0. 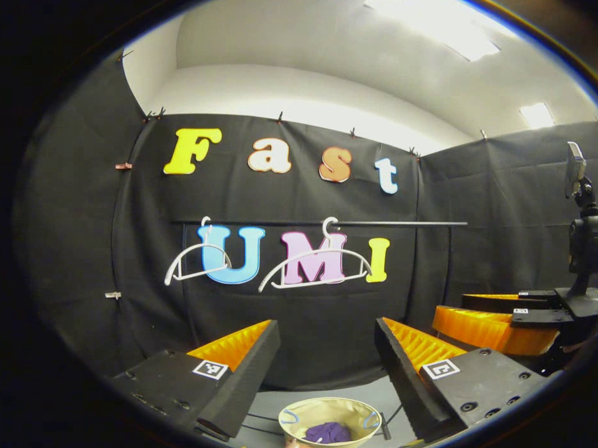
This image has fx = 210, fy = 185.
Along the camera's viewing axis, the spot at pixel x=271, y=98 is 1.461 metres out.
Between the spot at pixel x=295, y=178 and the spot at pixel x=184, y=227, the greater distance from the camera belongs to the spot at pixel x=295, y=178.
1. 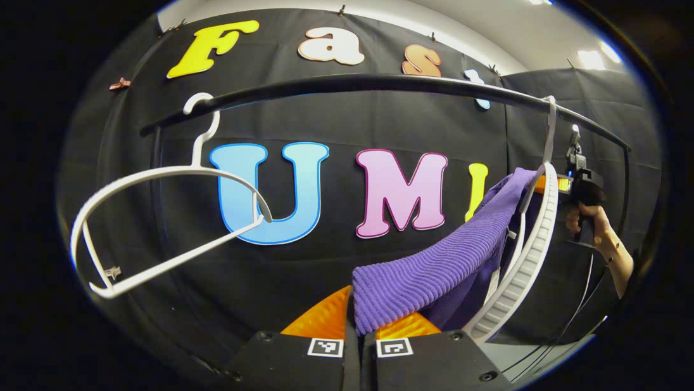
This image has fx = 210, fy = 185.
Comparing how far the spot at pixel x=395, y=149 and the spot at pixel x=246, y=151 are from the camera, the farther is the spot at pixel x=395, y=149.
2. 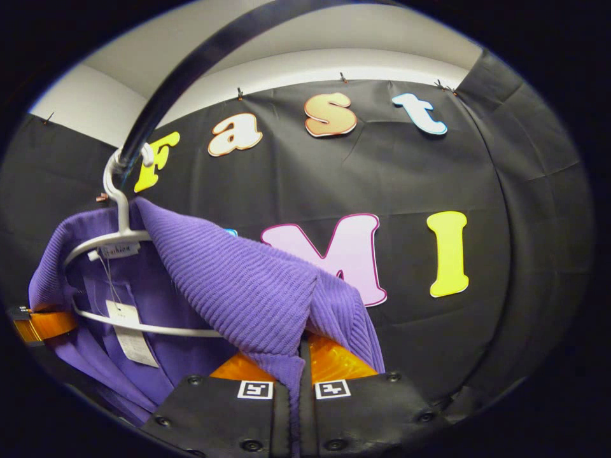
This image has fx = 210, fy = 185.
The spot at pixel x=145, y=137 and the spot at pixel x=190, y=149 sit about 0.786 metres from each other.
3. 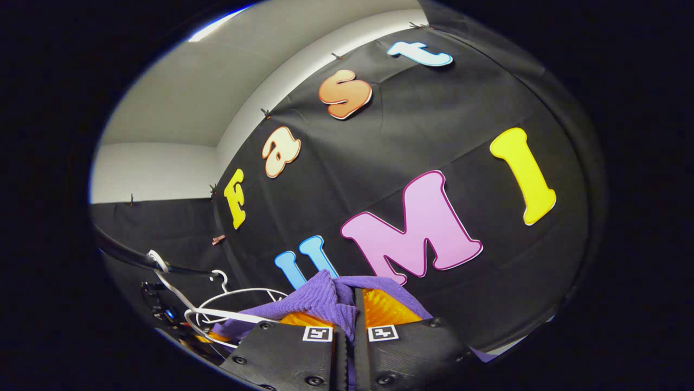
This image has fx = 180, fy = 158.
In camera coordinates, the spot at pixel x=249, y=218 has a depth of 0.768 metres.
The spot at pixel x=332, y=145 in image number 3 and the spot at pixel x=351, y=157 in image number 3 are 0.095 metres apart.
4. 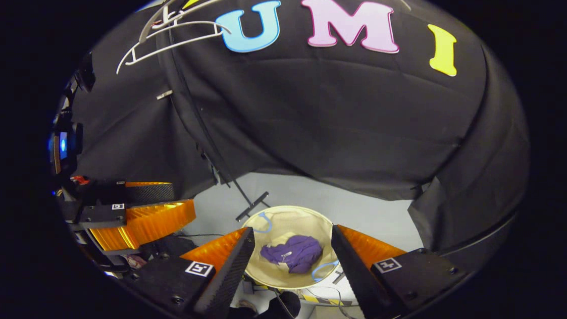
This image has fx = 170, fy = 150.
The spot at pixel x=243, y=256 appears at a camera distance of 0.107 metres.
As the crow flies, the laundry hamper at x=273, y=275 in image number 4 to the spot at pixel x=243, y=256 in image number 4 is 0.527 metres.
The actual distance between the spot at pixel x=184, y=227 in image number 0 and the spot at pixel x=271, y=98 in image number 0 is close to 1.503 metres.
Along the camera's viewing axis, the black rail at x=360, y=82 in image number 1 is 0.146 metres out.
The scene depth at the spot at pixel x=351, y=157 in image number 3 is 0.518 metres.
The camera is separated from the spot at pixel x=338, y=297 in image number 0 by 1.000 metres.
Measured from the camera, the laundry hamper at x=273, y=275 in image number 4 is 0.452 metres away.
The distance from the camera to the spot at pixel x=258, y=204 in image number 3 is 0.730 metres.
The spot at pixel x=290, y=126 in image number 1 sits 0.520 metres from the camera.
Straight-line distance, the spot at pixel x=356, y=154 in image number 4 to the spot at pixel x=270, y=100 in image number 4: 0.534 metres.
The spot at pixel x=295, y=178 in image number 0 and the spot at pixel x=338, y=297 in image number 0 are 0.761 metres apart.
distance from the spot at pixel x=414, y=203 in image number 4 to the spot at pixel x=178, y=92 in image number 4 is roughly 1.732 metres
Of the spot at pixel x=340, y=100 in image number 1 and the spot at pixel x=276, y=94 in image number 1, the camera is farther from the spot at pixel x=340, y=100 in image number 1.
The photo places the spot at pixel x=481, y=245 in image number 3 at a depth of 0.338 metres.
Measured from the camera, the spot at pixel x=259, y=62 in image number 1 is 0.469 metres away.
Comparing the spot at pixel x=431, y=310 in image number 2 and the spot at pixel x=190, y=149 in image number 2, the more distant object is the spot at pixel x=190, y=149 in image number 2.
